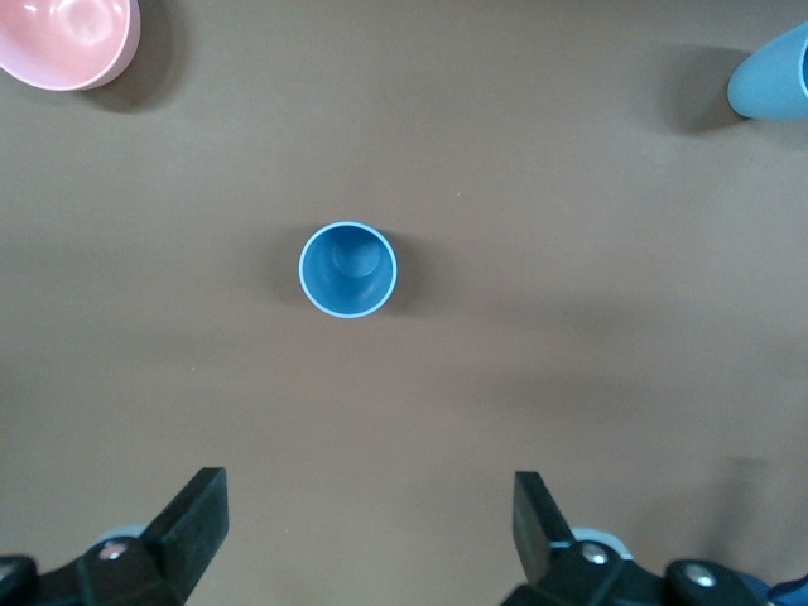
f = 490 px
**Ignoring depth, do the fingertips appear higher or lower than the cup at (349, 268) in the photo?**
Lower.

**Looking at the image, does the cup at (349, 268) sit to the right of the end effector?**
No.

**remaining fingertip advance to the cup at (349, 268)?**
~346 millimetres.

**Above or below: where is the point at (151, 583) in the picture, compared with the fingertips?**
Below.

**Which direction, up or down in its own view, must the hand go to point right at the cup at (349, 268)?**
Up.

